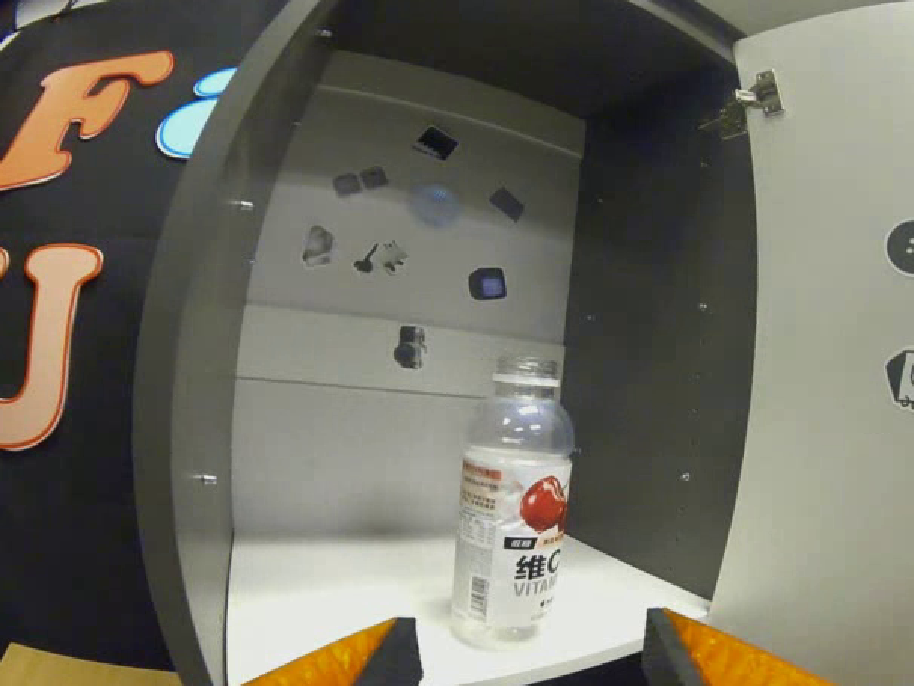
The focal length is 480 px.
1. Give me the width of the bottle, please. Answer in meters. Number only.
0.056
